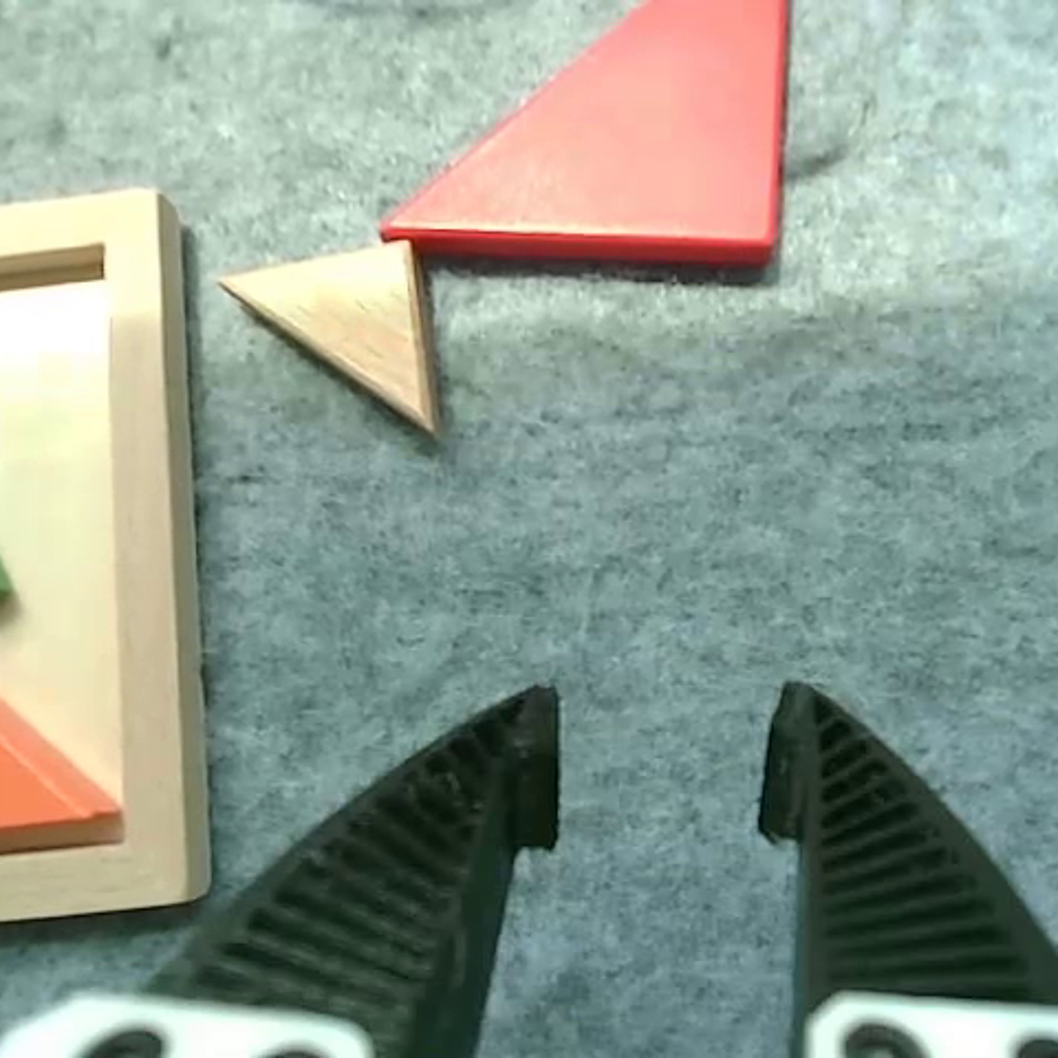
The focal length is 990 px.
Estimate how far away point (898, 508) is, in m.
0.169
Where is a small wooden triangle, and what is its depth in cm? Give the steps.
Location: (362, 320)
Endpoints: (326, 363), (408, 243)
Span in pixels = √((408 - 326)² + (363 - 243)²) = 145 px
Real span ≈ 2.5 cm
Depth = focal length · real span / span in pixels = 990 · 2.5 / 145 = 17.1 cm
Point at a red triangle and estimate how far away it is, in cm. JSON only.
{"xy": [635, 144], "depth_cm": 17.1}
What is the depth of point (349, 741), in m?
0.167
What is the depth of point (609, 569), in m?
0.169
